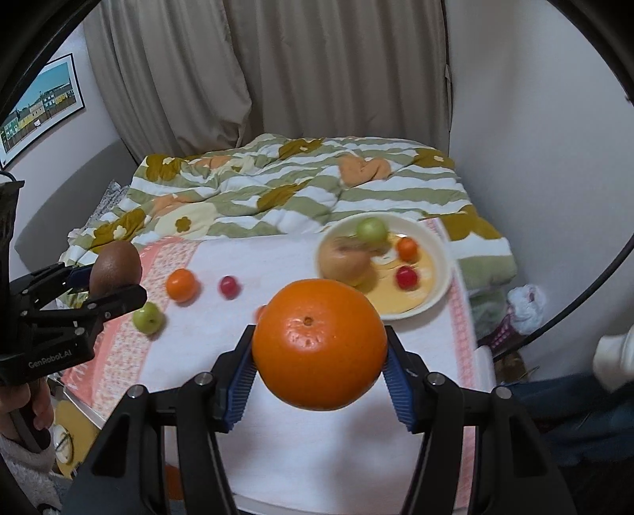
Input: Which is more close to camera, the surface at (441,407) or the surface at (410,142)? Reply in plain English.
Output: Of the two, the surface at (441,407) and the surface at (410,142), the one nearest the camera is the surface at (441,407).
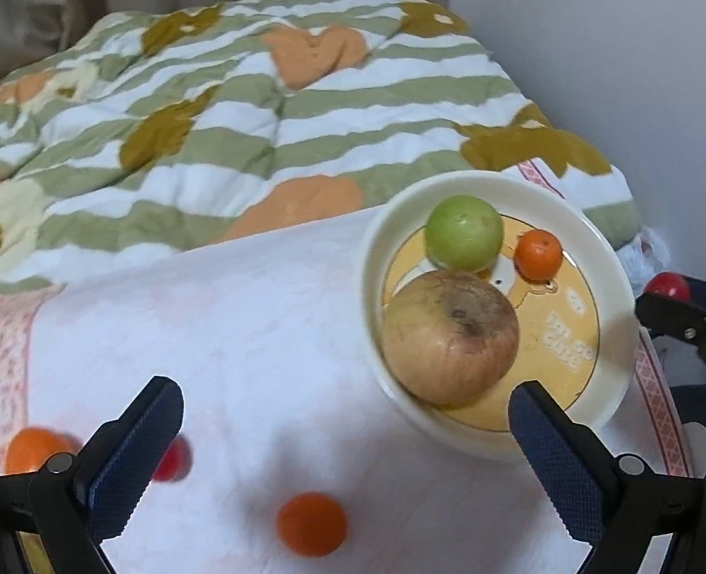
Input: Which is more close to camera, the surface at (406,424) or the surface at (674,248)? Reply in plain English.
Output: Of the two, the surface at (406,424) and the surface at (674,248), the one nearest the camera is the surface at (406,424).
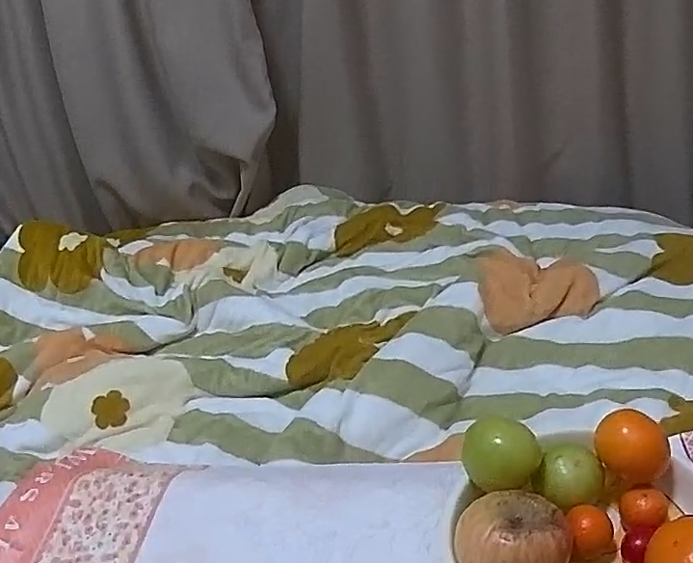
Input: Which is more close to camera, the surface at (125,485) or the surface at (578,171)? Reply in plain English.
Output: Of the two, the surface at (125,485) and the surface at (578,171), the one nearest the camera is the surface at (125,485).
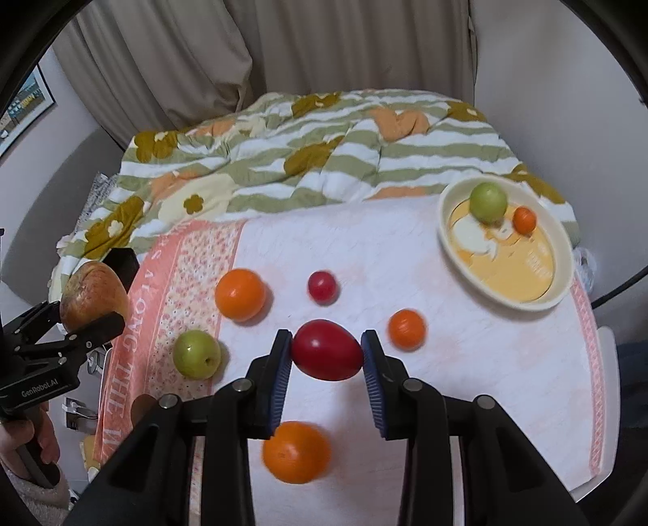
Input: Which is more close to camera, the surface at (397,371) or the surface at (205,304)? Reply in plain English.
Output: Of the two, the surface at (397,371) and the surface at (205,304), the one nearest the camera is the surface at (397,371).
